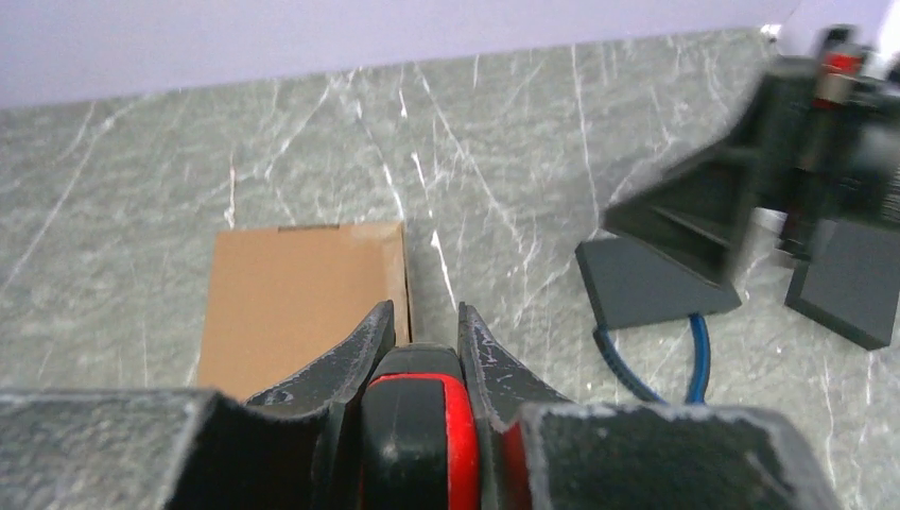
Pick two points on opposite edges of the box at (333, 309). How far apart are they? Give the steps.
Actual span ≈ 18.1 cm
Endpoints: (206, 316), (408, 305)
Span in pixels = sqrt((408 - 206)^2 + (316 - 305)^2) = 202 px
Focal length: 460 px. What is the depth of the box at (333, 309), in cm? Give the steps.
Depth = focal length * actual span / span in pixels = 460 * 18.1 / 202 = 41.2 cm
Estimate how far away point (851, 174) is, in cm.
18.8
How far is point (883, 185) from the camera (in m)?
0.185
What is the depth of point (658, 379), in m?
0.478
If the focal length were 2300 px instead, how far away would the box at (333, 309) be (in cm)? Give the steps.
Depth = focal length * actual span / span in pixels = 2300 * 18.1 / 202 = 206.1 cm
